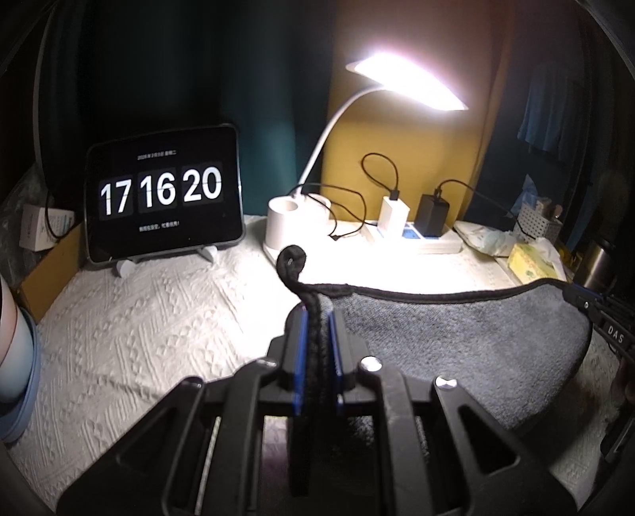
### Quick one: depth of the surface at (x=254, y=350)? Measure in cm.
21.3 cm

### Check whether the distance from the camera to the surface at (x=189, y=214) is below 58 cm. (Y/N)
Y

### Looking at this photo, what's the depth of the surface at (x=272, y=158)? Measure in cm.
35.0 cm

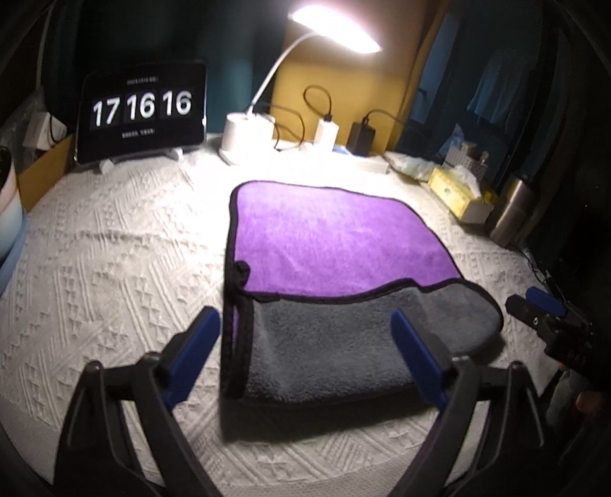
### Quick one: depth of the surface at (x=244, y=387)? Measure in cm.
11.1 cm

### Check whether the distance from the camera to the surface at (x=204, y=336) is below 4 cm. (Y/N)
N

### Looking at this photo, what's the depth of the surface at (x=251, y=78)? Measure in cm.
36.2 cm

